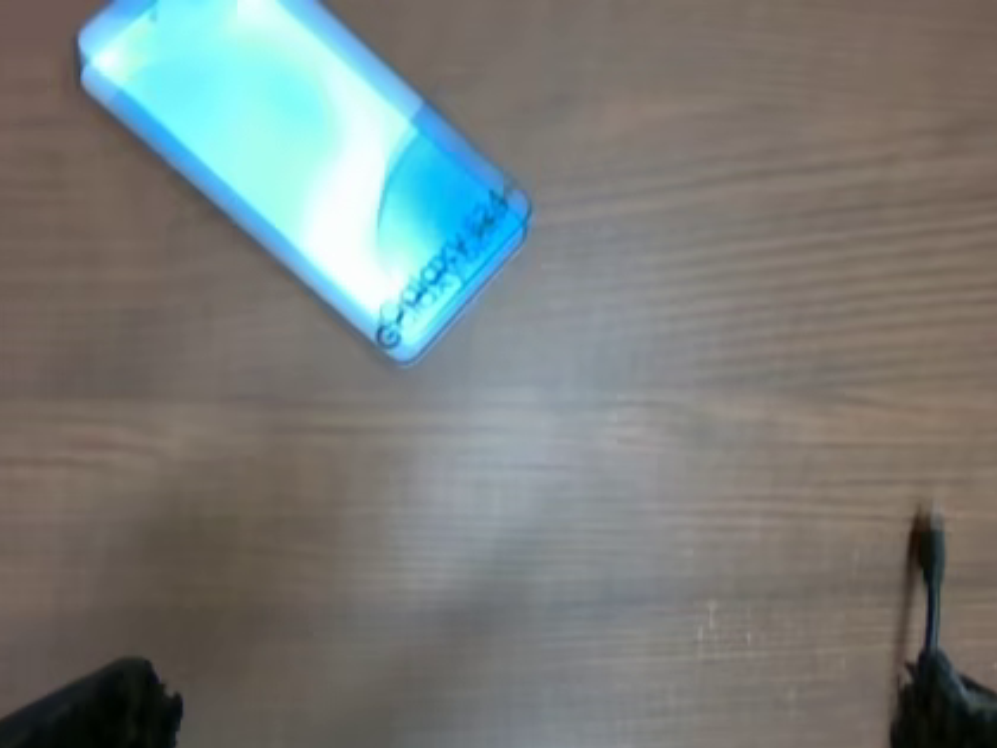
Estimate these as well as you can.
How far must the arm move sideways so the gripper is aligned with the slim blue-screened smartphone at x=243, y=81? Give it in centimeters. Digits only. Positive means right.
-10.5
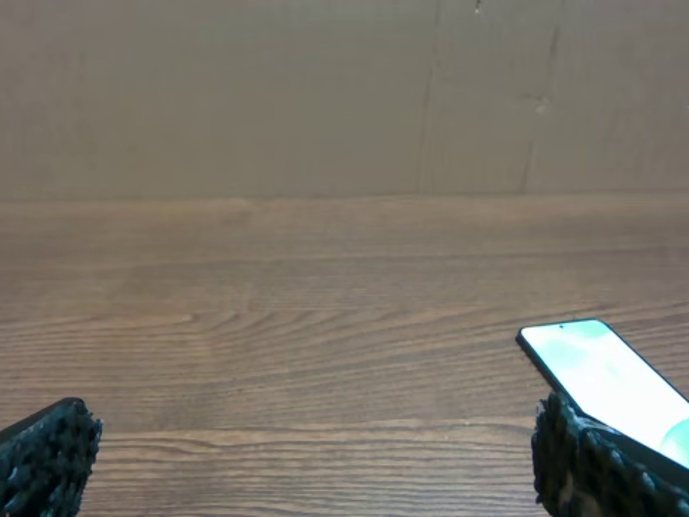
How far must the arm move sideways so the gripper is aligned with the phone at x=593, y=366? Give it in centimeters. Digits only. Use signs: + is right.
19.6
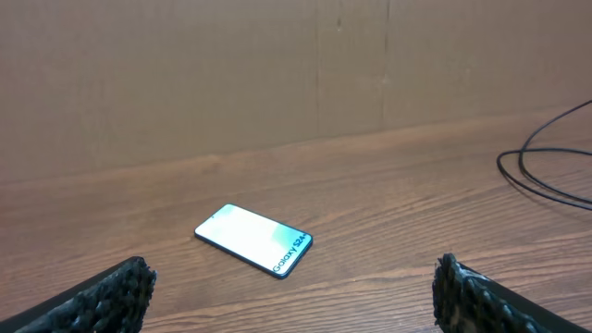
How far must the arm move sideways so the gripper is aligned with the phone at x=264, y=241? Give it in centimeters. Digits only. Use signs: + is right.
-4.3
